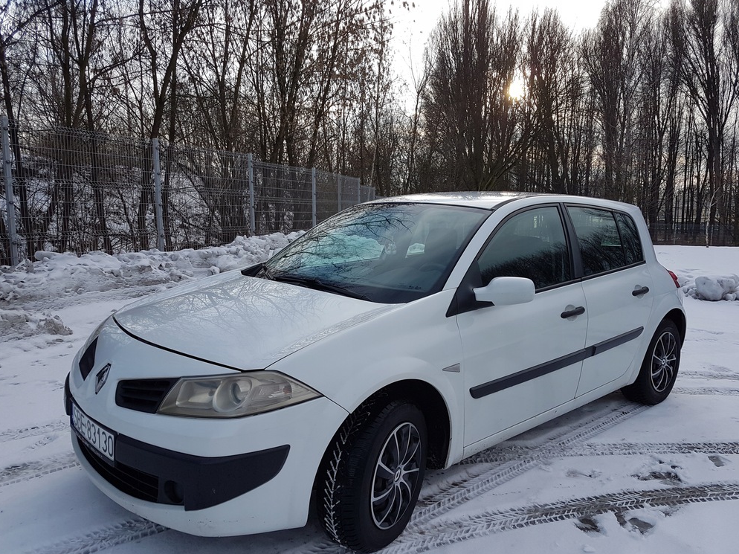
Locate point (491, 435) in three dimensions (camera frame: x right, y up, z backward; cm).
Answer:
(63, -82, -286)

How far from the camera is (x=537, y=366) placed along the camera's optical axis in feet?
9.99

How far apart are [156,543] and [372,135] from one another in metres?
28.8

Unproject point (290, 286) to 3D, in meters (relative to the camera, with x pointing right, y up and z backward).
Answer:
(-0.43, -0.05, -2.98)

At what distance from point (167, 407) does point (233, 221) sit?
935 centimetres

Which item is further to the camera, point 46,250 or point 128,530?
point 46,250

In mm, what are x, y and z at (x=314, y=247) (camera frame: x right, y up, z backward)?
(-358, 188, -3573)

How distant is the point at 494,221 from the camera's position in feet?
10.2

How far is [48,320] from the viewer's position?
562 cm

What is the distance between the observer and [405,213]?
3515 mm

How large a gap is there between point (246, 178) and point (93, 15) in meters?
4.27

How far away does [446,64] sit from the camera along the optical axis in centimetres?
2709

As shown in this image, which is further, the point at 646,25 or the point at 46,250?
the point at 646,25

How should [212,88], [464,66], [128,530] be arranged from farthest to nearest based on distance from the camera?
[464,66]
[212,88]
[128,530]

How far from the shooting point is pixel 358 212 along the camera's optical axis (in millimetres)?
3880

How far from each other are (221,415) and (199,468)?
195mm

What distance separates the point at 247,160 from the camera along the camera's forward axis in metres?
11.6

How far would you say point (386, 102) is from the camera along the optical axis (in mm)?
29479

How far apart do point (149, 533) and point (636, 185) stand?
2648 centimetres

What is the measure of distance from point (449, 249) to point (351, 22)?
14.8m

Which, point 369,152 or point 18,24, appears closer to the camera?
point 18,24

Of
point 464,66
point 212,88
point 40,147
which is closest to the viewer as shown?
point 40,147

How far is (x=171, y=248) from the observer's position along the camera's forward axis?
31.7 feet
